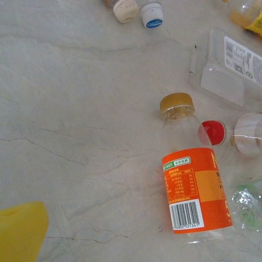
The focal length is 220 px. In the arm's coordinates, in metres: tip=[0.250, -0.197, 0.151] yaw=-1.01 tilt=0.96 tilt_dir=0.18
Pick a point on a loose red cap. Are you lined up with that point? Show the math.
Loose red cap: at (213, 131)
Spot straight below the gripper: (89, 219)
Error right in the image ≈ 0.123 m
Error up in the image ≈ 0.094 m
Image right, in the arm's axes = (cos(yaw), sin(yaw)) = (cos(-1.01), sin(-1.01)) = (0.532, -0.847)
Image up, in the arm's axes = (-sin(yaw), cos(yaw)) = (0.847, 0.532)
Move = error right * image right + error up * image up = 0.123 * (0.532, -0.847) + 0.094 * (0.847, 0.532) = (0.145, -0.054) m
New position = tip + move = (0.250, -0.197) + (0.145, -0.054) = (0.395, -0.251) m
Length of the move = sqrt(0.145^2 + (-0.054)^2) = 0.155 m
Lined up (within 0.02 m)? 0.155 >= 0.02, so no
